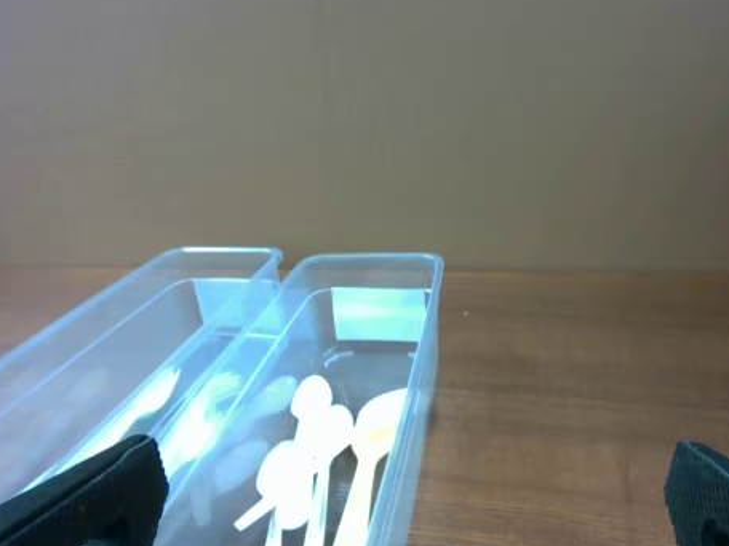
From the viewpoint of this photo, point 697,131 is fifty centimetres away.
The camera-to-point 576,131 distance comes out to fifty-four centimetres.
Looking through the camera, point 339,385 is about forty-six centimetres away.
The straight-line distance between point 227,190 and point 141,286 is twenty-three centimetres.
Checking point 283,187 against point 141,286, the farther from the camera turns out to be point 283,187.
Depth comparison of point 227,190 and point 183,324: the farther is point 227,190.
